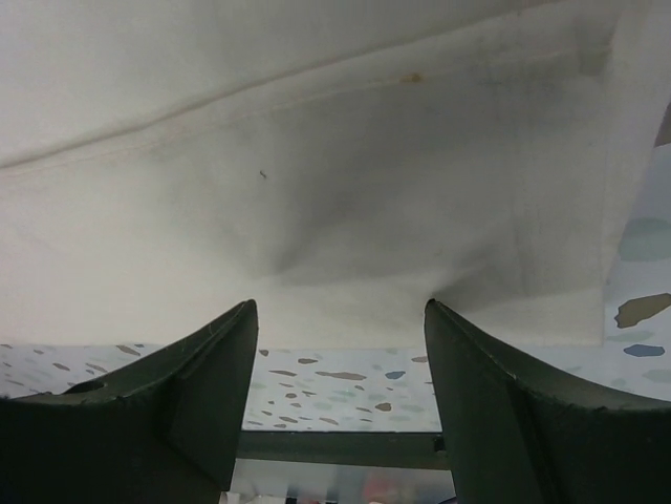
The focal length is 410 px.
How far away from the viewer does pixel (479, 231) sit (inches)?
5.0 inches from the camera.
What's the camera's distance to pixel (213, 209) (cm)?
The camera is 13.7 centimetres from pixel (213, 209).
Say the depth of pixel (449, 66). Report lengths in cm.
Roughly 8.7 centimetres.
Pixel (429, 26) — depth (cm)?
Roughly 8.2 centimetres from the viewpoint.
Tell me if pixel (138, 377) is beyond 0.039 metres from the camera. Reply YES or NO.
YES
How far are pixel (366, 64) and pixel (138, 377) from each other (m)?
About 0.080 metres.
